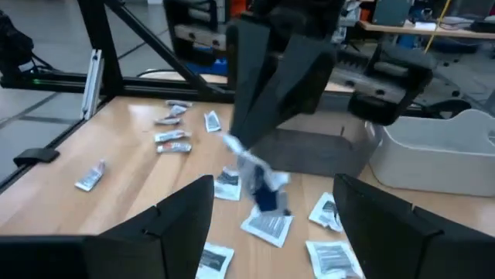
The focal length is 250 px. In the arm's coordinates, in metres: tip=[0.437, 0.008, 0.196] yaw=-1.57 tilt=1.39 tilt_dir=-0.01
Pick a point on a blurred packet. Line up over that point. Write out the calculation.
Blurred packet: pixel (254, 180)
Where the gripper would land: below the picture
Gap right in the picture ≈ -0.008 m
Gap up in the picture ≈ 0.011 m
Picture right, in the arm's axes = (cos(yaw), sin(yaw)) = (cos(-1.57), sin(-1.57)) = (0.001, -1.000)
Picture up, in the arm's axes = (-sin(yaw), cos(yaw)) = (1.000, 0.001)
Move = gap right × picture right + gap up × picture up = -0.008 × (0.001, -1.000) + 0.011 × (1.000, 0.001) = (0.011, 0.008) m
Target = tip + move = (0.437, 0.008) + (0.011, 0.008) = (0.448, 0.016) m
Length of the move = √(0.011² + 0.008²) = 0.014 m
Lined up before the move (within 0.02 m)? 0.014 < 0.02, so yes
